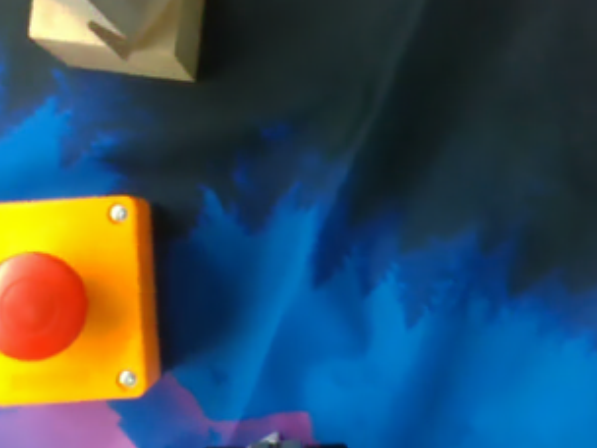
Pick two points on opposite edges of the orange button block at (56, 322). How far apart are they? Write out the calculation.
Physical size ≈ 7.8 cm
Edge pixels: (49, 200), (61, 402)
Apparent size = √((61 - 49)² + (402 - 200)²) = 202 px
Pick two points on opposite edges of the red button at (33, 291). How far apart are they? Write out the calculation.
Physical size ≈ 3.9 cm
Edge pixels: (33, 254), (33, 360)
Apparent size = 360 - 254 = 106 px
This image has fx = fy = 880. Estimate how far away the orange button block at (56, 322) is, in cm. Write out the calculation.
Depth = focal length · physical size / apparent size = 880 · 7.8 / 202 = 34.0 cm
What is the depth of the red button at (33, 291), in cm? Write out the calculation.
Depth = focal length · physical size / apparent size = 880 · 3.9 / 106 = 32.4 cm
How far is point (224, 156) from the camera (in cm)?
40.8
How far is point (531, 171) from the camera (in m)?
0.402
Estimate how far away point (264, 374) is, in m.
0.402
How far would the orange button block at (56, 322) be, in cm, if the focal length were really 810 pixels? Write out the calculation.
Depth = focal length · physical size / apparent size = 810 · 7.8 / 202 = 31.3 cm
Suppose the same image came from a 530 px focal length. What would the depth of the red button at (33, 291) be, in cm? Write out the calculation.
Depth = focal length · physical size / apparent size = 530 · 3.9 / 106 = 19.5 cm
